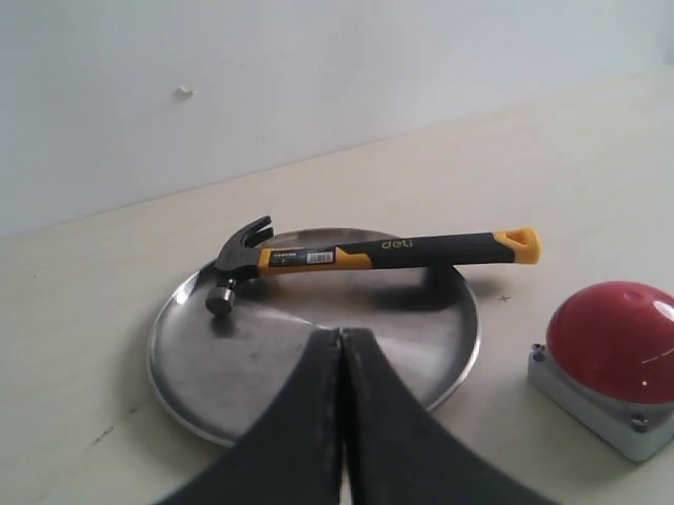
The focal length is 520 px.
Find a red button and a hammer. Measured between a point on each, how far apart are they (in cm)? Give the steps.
Red button: pixel (609, 337), depth ≈ 29.4 cm
Hammer: pixel (242, 262), depth ≈ 46.1 cm
Gap in the image plane ≈ 23.8 cm
Depth gap = 46.1 - 29.4 = 16.7 cm
Straight-line distance = sqrt(gap in the image plane^2 + depth gap^2) = sqrt(23.8^2 + 16.7^2) = 29.1 cm
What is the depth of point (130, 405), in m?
0.367
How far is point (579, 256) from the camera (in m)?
0.474
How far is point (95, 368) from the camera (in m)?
0.404
